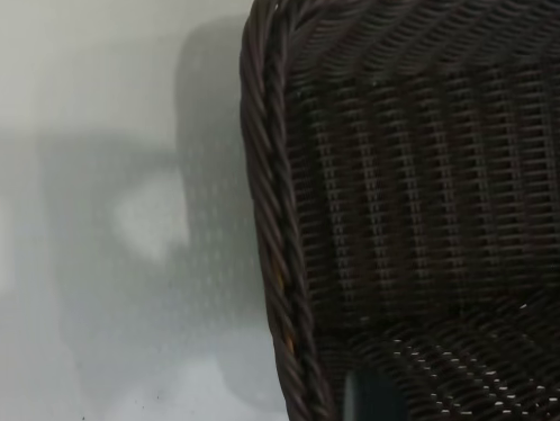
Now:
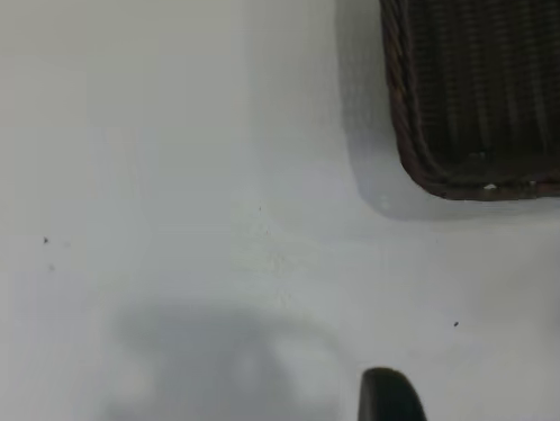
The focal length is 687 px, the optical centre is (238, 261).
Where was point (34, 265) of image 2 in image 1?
out of view
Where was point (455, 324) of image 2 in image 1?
out of view
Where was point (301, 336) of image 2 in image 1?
out of view
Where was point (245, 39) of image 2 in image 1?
[46, 160]
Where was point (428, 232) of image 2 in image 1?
out of view
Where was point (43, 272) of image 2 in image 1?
out of view
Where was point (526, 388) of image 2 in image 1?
out of view
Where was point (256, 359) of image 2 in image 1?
out of view
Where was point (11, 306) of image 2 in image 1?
out of view
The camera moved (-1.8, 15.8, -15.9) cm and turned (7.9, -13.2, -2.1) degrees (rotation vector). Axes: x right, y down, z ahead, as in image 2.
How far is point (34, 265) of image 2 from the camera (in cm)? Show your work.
Same point in image 1: out of view, so can't triangulate
Depth ~ 48.8 cm
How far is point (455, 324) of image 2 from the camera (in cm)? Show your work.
Same point in image 1: out of view, so can't triangulate
Depth ~ 49.1 cm
